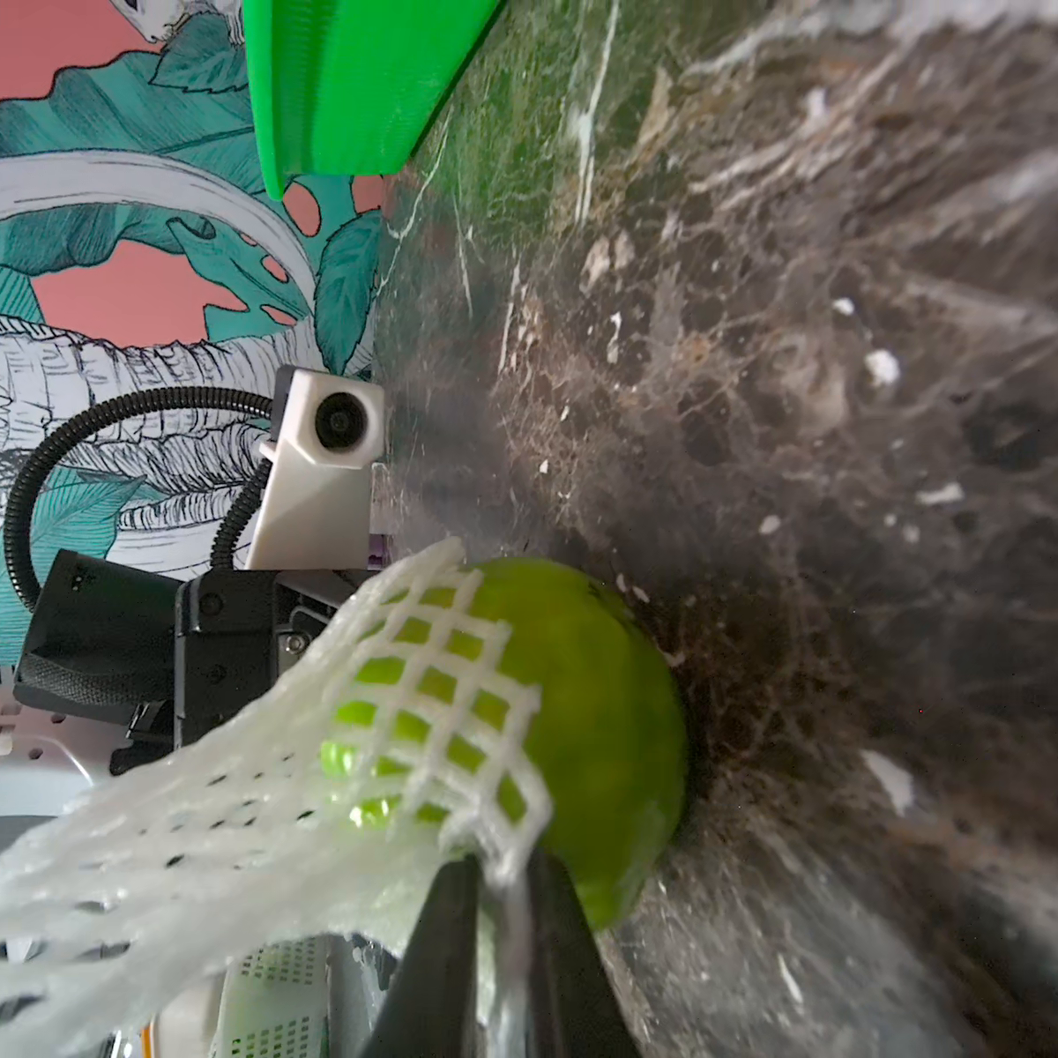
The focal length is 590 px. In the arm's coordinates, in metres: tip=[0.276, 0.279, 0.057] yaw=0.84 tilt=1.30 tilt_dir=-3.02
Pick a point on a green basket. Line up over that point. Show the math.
Green basket: at (352, 63)
Going straight down, the gripper lands at: (497, 882)
Offset right in the image ≈ -0.128 m
Offset up in the image ≈ 0.282 m
Image right, in the arm's axes = (cos(yaw), sin(yaw)) = (cos(0.84), sin(0.84)) = (0.667, 0.745)
Image up, in the arm's axes = (-sin(yaw), cos(yaw)) = (-0.745, 0.667)
Move = offset right · image right + offset up · image up = -0.128 · (0.667, 0.745) + 0.282 · (-0.745, 0.667) = (-0.295, 0.093) m
Target = tip + move = (0.276, 0.279) + (-0.295, 0.093) = (-0.019, 0.372) m
Length of the move = √((-0.295)² + 0.093²) = 0.309 m
Lined up before the move (within 0.02 m)? 0.309 ≥ 0.02, so no
